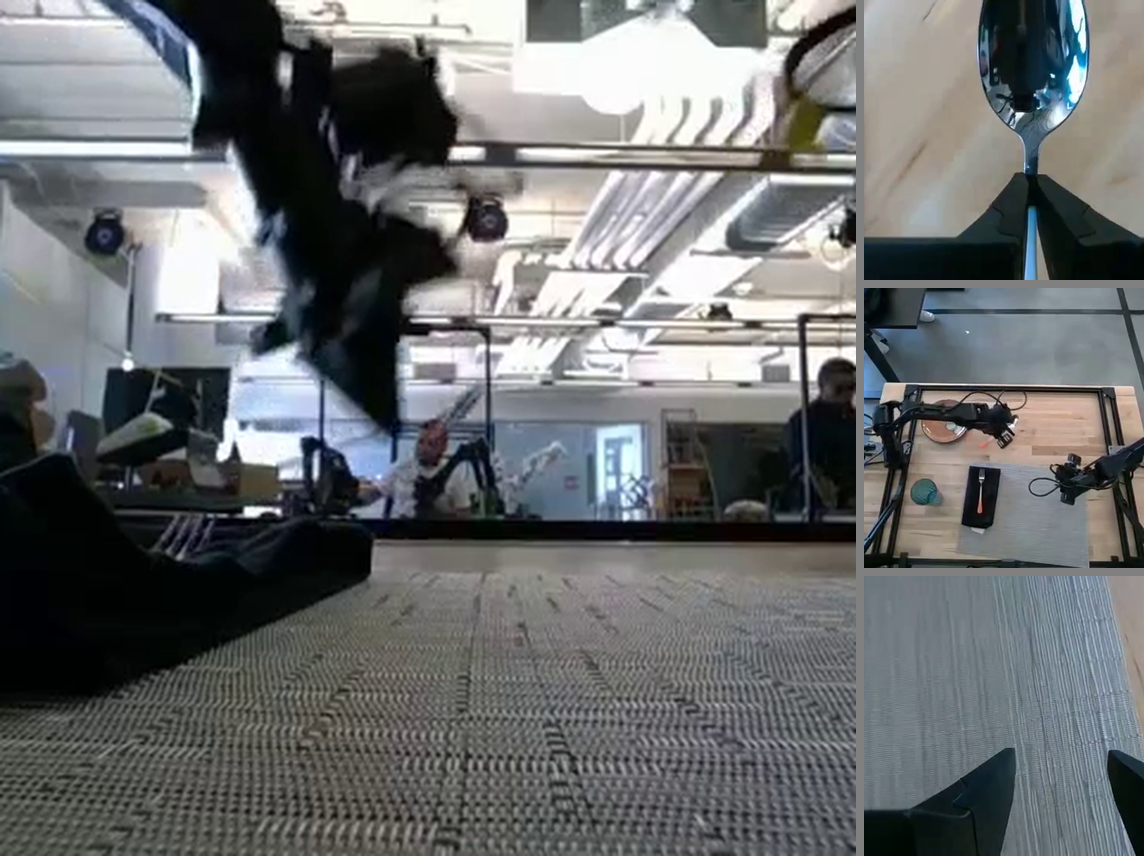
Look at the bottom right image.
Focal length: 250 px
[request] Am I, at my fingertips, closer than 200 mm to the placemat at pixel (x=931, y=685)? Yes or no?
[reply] yes
